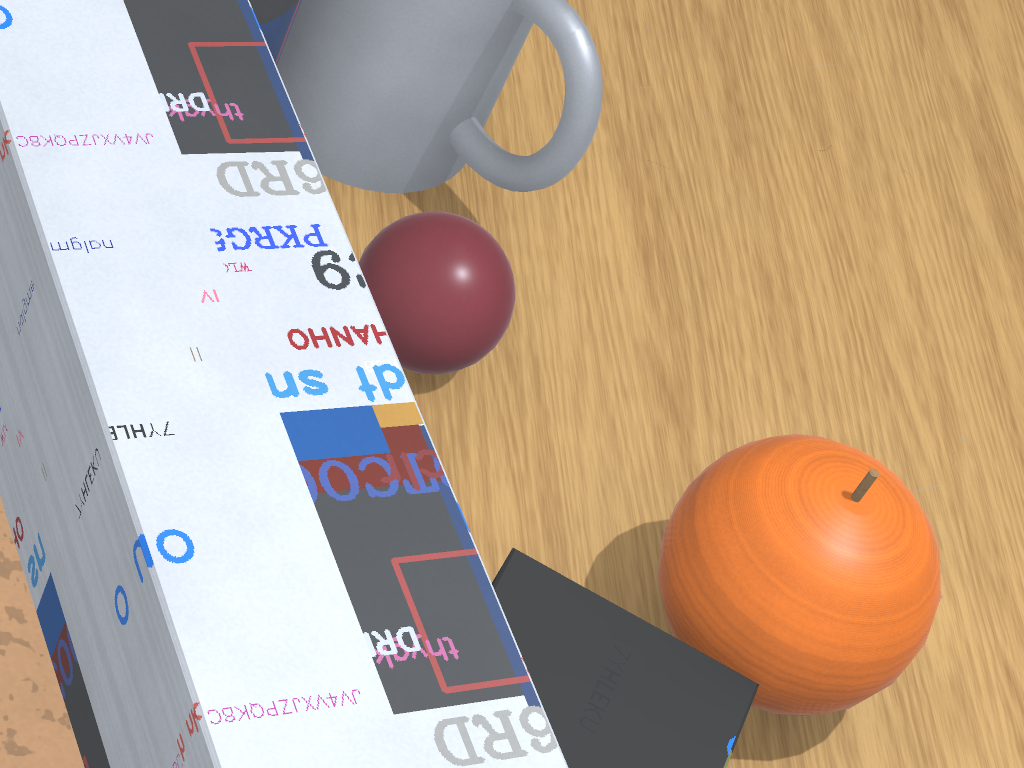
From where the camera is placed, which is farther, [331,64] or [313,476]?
[331,64]

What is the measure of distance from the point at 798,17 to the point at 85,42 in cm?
40.5

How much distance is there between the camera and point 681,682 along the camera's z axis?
1.928 ft

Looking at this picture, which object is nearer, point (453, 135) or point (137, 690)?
point (137, 690)

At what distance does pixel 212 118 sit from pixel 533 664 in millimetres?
172

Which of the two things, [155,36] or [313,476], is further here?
[155,36]

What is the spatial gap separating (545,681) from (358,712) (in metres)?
0.189

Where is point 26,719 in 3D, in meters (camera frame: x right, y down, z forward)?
(-0.058, 0.040, 0.297)

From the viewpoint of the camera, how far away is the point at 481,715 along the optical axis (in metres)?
0.396

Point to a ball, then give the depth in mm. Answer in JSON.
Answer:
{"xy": [439, 290], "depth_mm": 631}

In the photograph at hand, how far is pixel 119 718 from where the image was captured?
41.0 cm

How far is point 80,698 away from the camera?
1.401 feet

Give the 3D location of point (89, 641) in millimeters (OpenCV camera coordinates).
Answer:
(-72, 44, 421)

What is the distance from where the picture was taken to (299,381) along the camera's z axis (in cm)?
42.8

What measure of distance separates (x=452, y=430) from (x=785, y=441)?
9.3cm

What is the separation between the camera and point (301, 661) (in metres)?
0.391

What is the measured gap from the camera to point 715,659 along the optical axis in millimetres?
600

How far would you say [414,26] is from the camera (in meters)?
0.655
